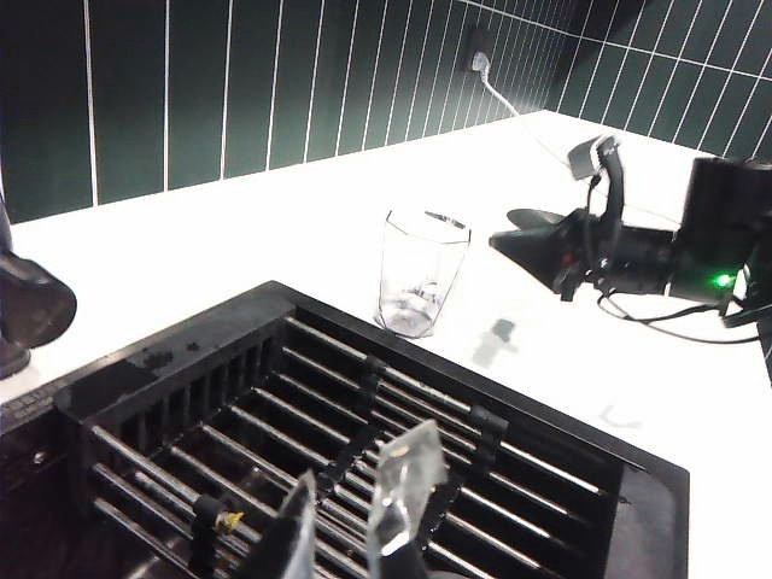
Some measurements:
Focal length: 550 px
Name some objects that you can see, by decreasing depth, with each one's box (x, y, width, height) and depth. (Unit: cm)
white power plug: [470, 52, 101, 117]; 107.2 cm
clear drinking glass: [375, 211, 95, 127]; 46.3 cm

